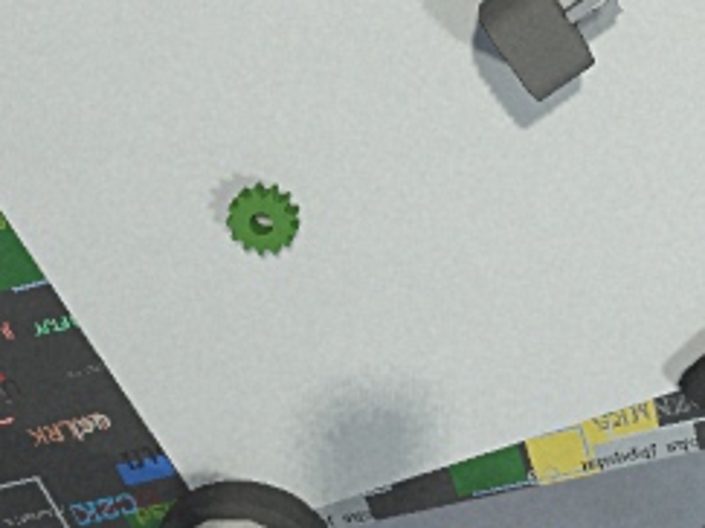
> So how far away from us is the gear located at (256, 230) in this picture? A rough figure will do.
41 centimeters, roughly.
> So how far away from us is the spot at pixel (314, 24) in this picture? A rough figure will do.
37 centimeters, roughly.
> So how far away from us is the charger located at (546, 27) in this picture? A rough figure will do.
32 centimeters, roughly.
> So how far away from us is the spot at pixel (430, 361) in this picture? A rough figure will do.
43 centimeters, roughly.
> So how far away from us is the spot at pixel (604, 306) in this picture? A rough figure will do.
41 centimeters, roughly.
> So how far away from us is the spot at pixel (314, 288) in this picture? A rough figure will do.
42 centimeters, roughly.
